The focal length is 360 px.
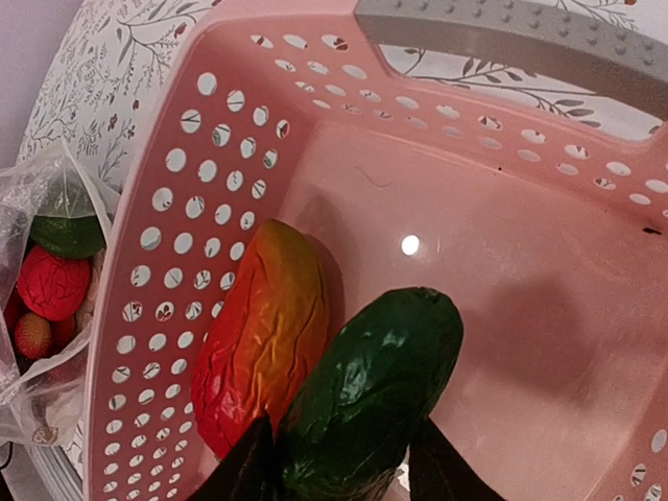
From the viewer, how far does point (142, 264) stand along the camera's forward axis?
0.12 m

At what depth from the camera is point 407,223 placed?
14.7 centimetres

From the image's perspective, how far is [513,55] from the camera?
2.55 inches

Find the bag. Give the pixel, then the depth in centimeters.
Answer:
[42, 282], 21.4 centimeters

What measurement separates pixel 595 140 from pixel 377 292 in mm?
103

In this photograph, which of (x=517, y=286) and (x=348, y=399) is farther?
(x=517, y=286)

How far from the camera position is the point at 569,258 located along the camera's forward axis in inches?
4.65

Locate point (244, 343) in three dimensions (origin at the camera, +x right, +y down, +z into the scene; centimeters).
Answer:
(-3.4, 3.5, 12.6)

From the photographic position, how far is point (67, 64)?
1.242 ft

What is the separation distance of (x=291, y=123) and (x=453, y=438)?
15.6 centimetres

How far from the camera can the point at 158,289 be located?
0.415 feet

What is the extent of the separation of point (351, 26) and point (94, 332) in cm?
13.3

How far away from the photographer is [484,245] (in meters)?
0.13

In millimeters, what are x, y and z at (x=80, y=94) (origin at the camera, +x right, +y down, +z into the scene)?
(-308, -186, 325)

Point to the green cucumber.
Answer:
(376, 387)

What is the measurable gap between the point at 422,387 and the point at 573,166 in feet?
0.28

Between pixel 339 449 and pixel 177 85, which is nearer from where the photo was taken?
pixel 339 449

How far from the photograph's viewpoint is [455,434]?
0.13 m

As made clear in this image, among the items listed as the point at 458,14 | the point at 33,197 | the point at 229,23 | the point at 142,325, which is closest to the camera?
the point at 458,14
